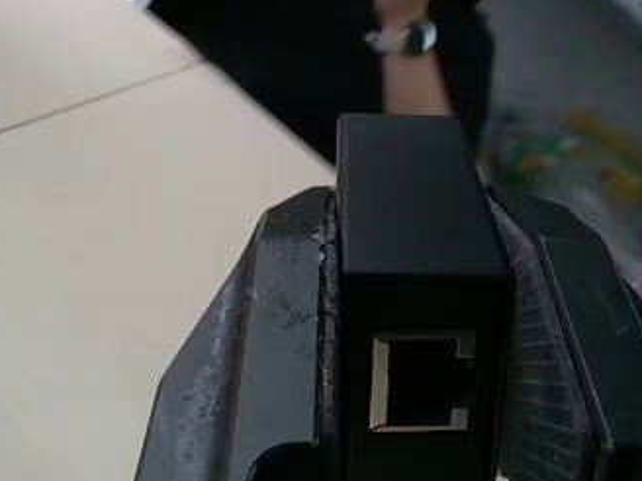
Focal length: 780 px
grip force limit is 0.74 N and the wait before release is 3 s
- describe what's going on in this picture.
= a dark gripper is holding a boxy black object between its two jaws, above a pale surface with a thin line across it. in the blurry background there's someone in dark clothing, and some colourful clutter off to the right.
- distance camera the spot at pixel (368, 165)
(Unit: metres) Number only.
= 0.090
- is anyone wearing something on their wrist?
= yes, what looks like a watch
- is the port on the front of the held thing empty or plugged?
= it's empty, with nothing plugged in.
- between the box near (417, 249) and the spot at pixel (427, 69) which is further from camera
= spot at pixel (427, 69)
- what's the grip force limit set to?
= 0.74 N
